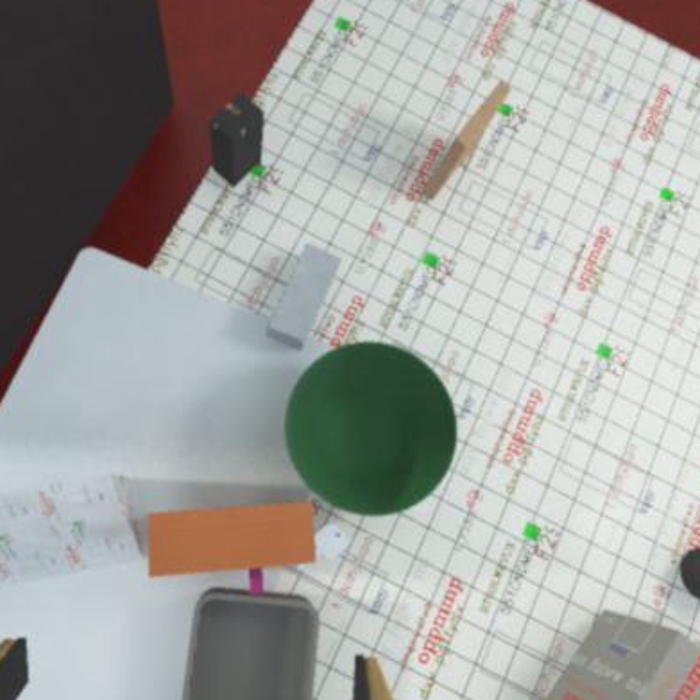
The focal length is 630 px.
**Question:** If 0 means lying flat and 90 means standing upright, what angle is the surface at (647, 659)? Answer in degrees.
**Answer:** About 90°.

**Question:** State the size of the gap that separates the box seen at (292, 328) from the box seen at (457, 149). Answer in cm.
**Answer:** About 11.7 cm.

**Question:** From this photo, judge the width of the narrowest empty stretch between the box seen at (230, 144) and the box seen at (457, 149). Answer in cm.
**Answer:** About 15.7 cm.

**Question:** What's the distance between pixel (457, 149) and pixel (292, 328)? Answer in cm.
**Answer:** About 20.3 cm.

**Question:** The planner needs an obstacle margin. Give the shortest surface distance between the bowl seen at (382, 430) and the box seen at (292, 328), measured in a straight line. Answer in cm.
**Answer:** About 2.8 cm.

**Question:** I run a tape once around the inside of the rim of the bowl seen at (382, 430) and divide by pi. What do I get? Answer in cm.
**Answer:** About 13.3 cm.

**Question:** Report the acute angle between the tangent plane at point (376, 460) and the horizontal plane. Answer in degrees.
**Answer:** About 1°.

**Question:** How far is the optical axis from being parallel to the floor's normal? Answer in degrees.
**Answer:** About 17°.

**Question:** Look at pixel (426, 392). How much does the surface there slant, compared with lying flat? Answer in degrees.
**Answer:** About 72°.

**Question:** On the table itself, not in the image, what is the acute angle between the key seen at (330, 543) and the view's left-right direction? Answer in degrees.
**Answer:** About 41°.

